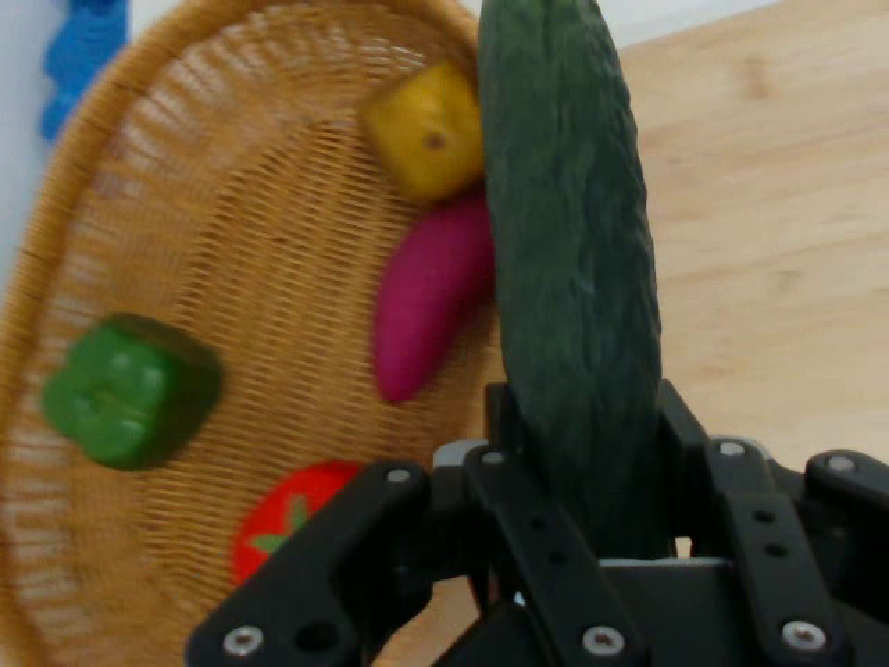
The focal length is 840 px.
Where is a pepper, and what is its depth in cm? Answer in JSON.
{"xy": [129, 391], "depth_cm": 38.3}
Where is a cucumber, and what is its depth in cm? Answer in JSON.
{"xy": [570, 266], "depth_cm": 16.0}
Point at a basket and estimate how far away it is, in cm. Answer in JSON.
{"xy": [210, 236], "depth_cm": 47.1}
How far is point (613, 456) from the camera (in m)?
0.156
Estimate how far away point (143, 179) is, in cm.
46.1
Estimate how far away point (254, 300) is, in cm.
45.3
